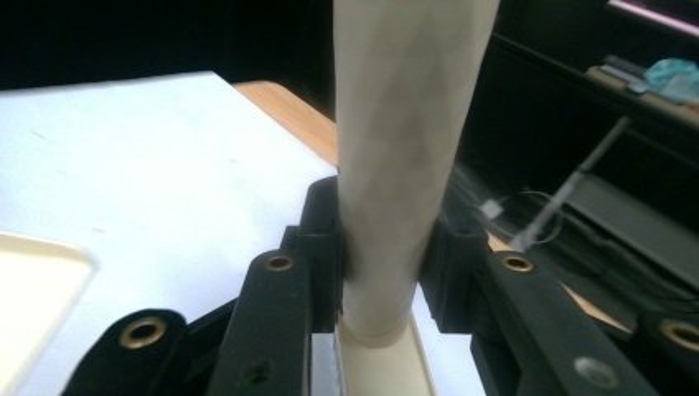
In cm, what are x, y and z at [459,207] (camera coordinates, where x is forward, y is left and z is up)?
(9.0, -2.8, -0.2)

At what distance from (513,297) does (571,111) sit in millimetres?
1558

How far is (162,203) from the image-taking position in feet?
0.878

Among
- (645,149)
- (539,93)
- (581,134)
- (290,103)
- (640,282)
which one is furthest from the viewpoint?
(640,282)

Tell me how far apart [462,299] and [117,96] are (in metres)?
0.398

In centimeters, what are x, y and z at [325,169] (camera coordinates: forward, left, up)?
(36.1, 2.3, 2.9)

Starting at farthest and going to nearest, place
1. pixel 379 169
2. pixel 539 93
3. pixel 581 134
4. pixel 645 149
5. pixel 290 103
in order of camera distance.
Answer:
pixel 539 93
pixel 581 134
pixel 645 149
pixel 290 103
pixel 379 169

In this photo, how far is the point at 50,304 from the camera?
192 mm

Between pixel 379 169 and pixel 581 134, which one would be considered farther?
pixel 581 134

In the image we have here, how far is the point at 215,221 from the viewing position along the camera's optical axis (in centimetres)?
26.8

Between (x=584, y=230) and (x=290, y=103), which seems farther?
(x=584, y=230)

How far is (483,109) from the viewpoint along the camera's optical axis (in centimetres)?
169.8

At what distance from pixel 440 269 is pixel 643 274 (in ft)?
6.494

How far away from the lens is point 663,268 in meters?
1.349

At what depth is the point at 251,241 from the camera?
0.263 m

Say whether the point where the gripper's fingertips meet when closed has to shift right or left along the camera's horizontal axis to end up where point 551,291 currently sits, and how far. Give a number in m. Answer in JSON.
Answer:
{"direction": "right", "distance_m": 0.027}

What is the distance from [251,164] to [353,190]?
0.906ft

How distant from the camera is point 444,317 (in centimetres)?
8.3

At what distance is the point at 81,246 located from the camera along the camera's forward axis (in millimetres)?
222

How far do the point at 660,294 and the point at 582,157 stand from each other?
0.759 metres

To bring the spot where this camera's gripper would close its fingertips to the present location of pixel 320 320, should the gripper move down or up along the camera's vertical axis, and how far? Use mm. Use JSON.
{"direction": "down", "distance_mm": 22}

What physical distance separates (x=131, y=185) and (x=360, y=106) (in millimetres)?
270

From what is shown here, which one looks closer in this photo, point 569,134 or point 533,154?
point 569,134

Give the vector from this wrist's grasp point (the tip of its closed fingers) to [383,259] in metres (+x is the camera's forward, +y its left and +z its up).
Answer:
(-0.028, 0.001, -0.008)

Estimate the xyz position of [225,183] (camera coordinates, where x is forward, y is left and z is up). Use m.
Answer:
(0.303, 0.105, 0.012)

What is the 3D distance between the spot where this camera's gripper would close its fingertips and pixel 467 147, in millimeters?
1830

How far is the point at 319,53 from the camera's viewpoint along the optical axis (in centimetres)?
131.1
